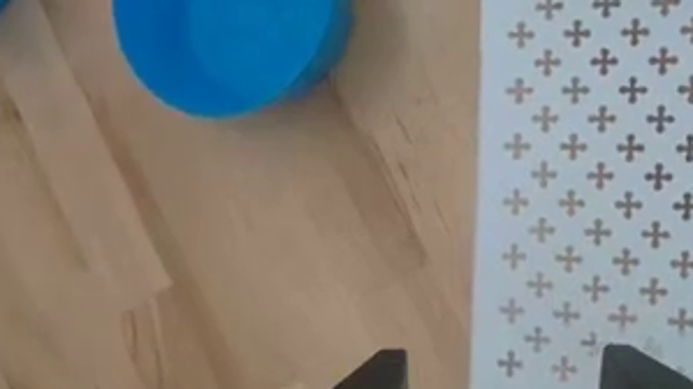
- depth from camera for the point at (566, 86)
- 210 millimeters
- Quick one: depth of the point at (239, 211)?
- 411 millimeters
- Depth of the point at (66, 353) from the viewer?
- 459 millimeters
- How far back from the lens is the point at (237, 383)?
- 411 millimeters
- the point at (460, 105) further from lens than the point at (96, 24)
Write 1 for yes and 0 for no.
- 0
